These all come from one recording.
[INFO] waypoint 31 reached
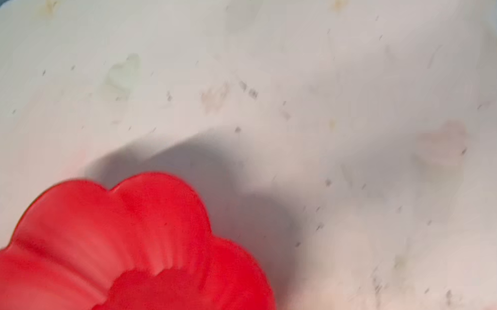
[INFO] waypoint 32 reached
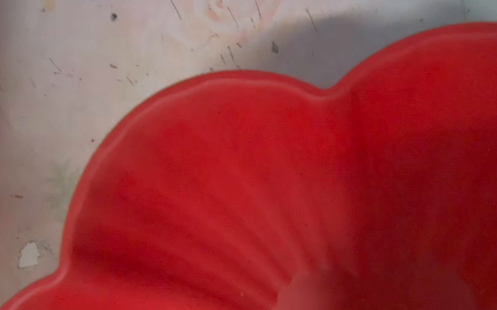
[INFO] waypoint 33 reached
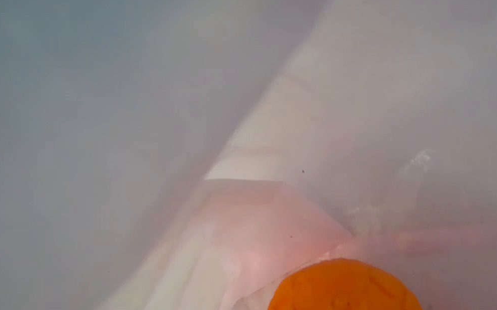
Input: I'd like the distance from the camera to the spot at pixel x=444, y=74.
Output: 171 mm
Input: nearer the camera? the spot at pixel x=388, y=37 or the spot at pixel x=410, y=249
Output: The spot at pixel x=410, y=249
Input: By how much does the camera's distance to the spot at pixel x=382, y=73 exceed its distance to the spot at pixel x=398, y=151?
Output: 27 mm
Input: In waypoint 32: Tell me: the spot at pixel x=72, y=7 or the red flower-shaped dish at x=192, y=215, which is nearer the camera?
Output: The red flower-shaped dish at x=192, y=215
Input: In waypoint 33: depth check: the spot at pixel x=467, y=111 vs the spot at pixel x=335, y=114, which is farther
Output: The spot at pixel x=335, y=114
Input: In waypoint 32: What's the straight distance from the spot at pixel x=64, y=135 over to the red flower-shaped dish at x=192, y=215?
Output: 91 mm
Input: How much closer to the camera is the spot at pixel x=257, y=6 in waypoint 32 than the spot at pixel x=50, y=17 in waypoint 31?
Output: 296 mm
